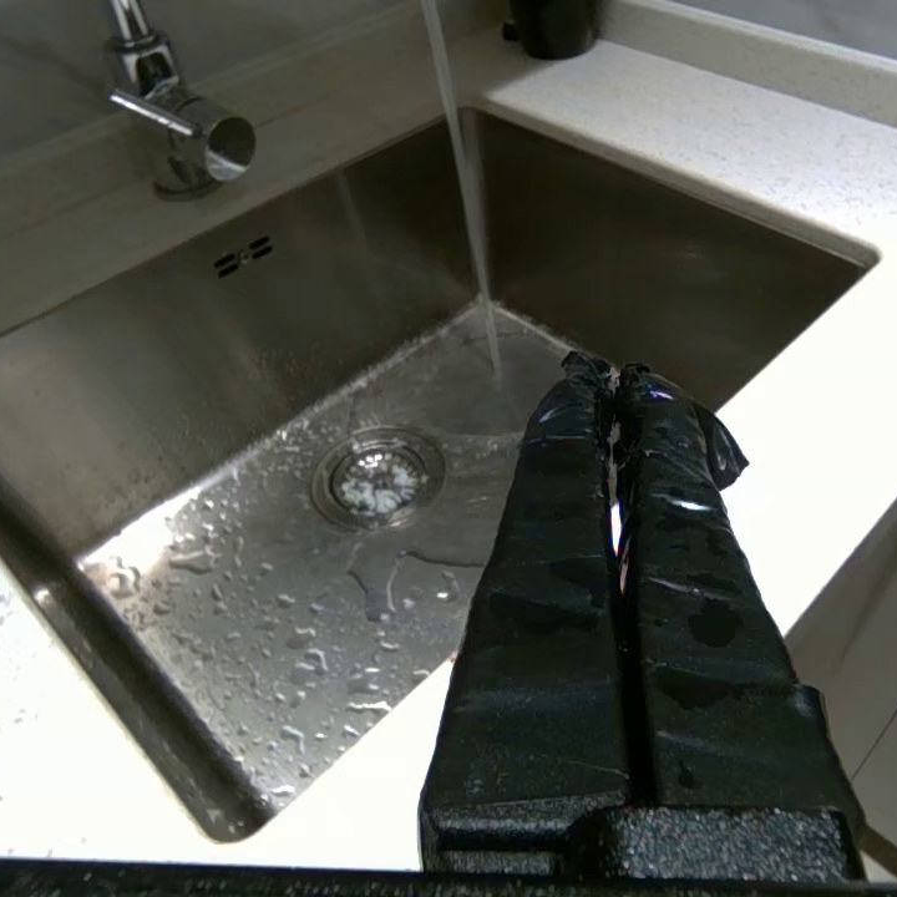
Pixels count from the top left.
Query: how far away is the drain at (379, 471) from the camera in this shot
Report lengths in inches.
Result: 28 inches.
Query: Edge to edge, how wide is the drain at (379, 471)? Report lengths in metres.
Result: 0.11 metres.
